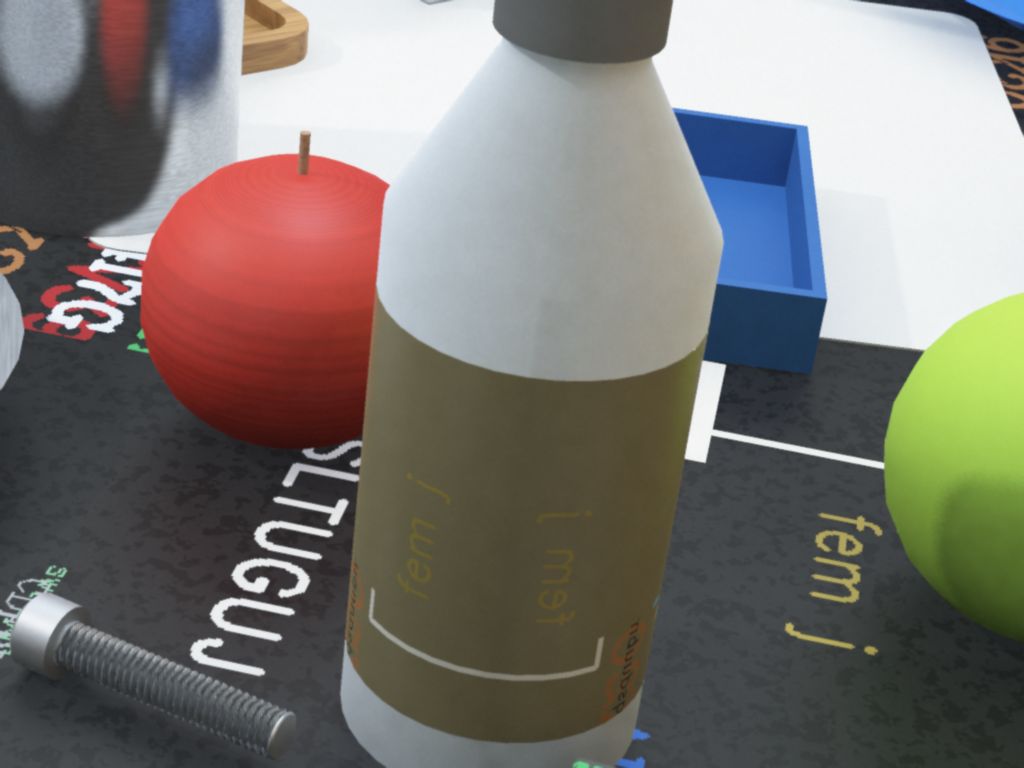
<question>What's nearer the camera in this picture, the bolt located at [142, 676] or the spot at pixel [239, 416]?</question>
<answer>the bolt located at [142, 676]</answer>
<question>What's the depth to the spot at pixel [518, 554]?</question>
<answer>about 0.363 m</answer>
<question>In this image, which is closer: the spot at pixel [990, 168] or the bottle located at [529, 401]?</question>
<answer>the bottle located at [529, 401]</answer>
<question>From the bolt located at [142, 676], how far is the spot at pixel [990, 168]?</question>
<answer>about 0.401 m</answer>
<question>The spot at pixel [448, 529] or the spot at pixel [78, 242]: which one is farther away from the camera?</question>
<answer>the spot at pixel [78, 242]</answer>
<question>distance camera the spot at pixel [642, 668]</question>
<answer>about 0.400 m</answer>
<question>how about the spot at pixel [957, 492], is it farther than 0.3 m from the camera
Write 1 for yes and 0 for no.</question>
<answer>1</answer>
<question>Any idea how far the bottle located at [529, 401] is from the spot at pixel [448, 529]?</question>
<answer>about 0.032 m</answer>
